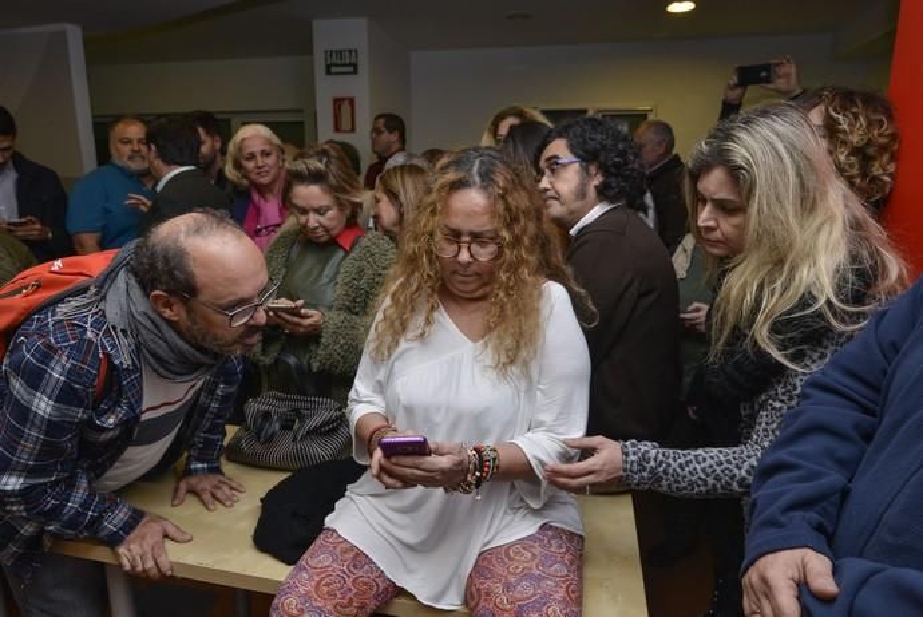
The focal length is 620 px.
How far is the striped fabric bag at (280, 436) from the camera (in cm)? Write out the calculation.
Edges: (230, 438), (350, 452)
Real size ≈ 36.2 cm
Size in pixels = √((350 − 230)² + (452 − 438)²) = 121 px
Distance = focal length × real size / size in pixels = 620 × 36.2 / 121 = 185.5 cm
